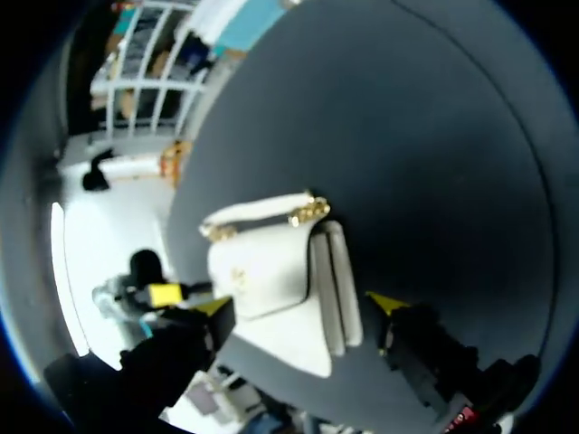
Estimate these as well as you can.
Estimate depth: the point at 236,361. Tell me briefly.

46.1 cm from the camera.

how far apart the point at 236,361 and the point at 435,181
Tell me briefly.

It's about 63.7 cm.

which is deeper the point at 317,250 or the point at 221,73
Tell me briefly.

The point at 221,73 sits farther back.

Estimate the distance between the camera and the point at 350,86. Tell me briefly.

I'd say 13.4 cm.

please estimate depth for the point at 435,181
Tell me briefly.

Looks like 10.7 cm.

How far off is the point at 221,73 from the point at 317,250? Tell me briefly.

Best guess: 266.5 cm.

quick q: the point at 352,323 under 30 cm from the cam?

Yes

